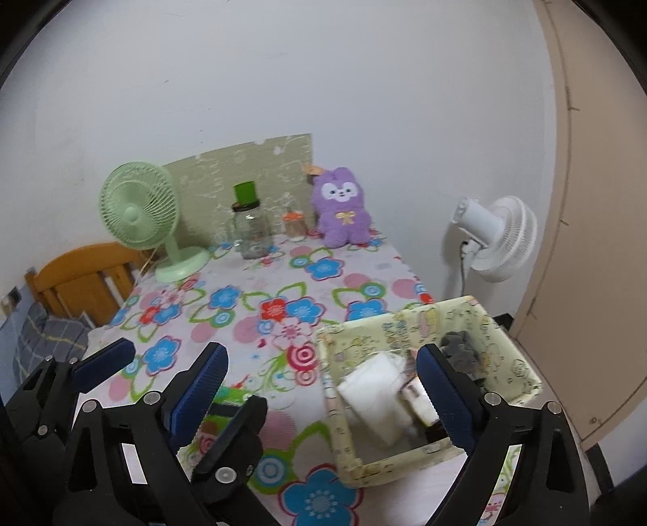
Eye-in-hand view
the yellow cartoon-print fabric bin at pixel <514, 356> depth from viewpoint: 7 in
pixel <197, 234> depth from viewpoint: 28 in
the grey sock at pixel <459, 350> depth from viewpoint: 10 in
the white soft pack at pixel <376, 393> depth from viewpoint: 9 in
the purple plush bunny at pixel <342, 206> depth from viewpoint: 24 in
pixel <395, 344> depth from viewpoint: 11 in
